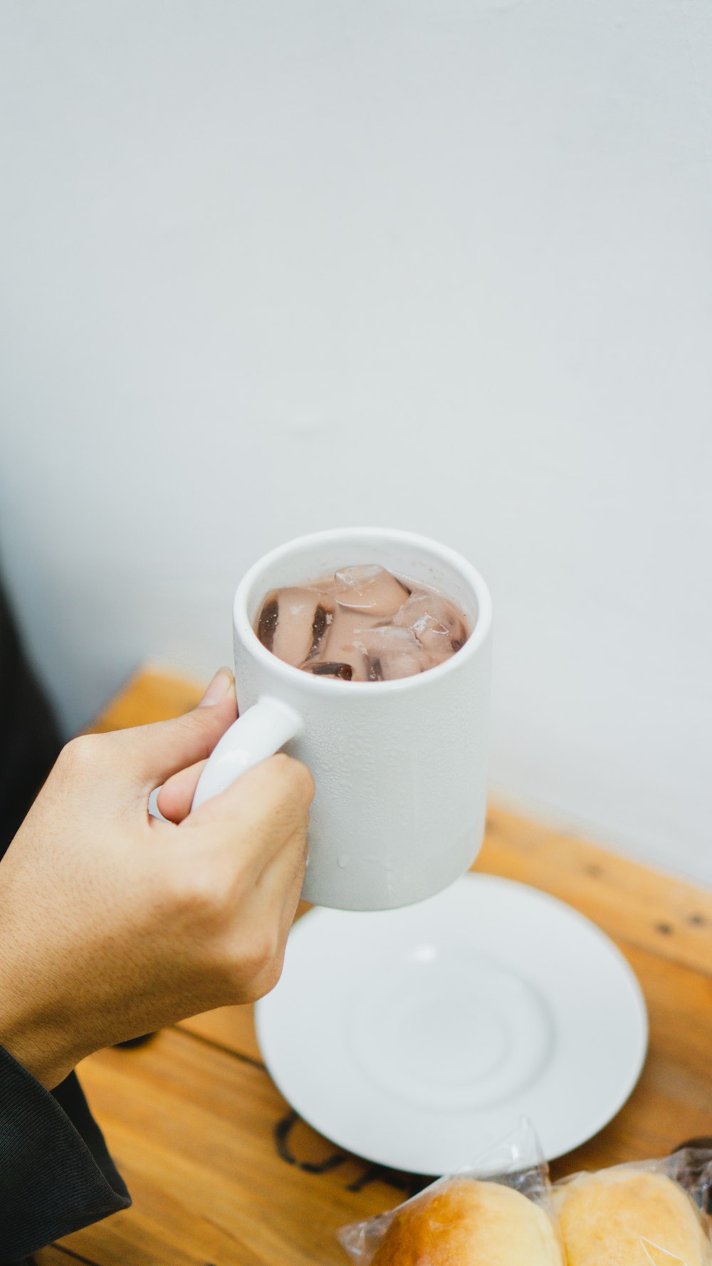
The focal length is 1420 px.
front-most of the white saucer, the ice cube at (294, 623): The ice cube.
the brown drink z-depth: 46.2 cm.
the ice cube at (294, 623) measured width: 2.4 cm.
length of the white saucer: 15.9 cm.
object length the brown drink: 6.8 cm.
